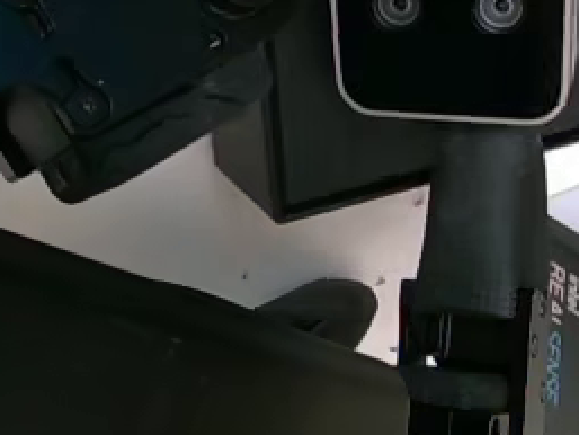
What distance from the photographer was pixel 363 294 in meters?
0.243

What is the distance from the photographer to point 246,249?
0.749 ft

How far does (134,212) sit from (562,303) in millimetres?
126

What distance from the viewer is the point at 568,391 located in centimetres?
26.6

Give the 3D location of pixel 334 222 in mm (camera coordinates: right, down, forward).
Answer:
(12, 1, 236)

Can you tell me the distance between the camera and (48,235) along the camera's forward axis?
20.5 cm

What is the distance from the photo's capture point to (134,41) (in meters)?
0.083

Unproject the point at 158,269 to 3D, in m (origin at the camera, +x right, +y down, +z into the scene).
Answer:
(-0.032, 0.012, 0.221)

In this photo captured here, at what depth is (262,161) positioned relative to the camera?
7.09 inches

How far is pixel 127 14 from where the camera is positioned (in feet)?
0.269

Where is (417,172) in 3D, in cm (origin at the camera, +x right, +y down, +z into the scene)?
(2.8, -1.0, 19.2)

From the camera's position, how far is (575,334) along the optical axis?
254 millimetres

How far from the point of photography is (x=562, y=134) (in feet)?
0.680

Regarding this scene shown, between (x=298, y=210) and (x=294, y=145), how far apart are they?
15 mm

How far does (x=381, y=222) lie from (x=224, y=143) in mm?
61
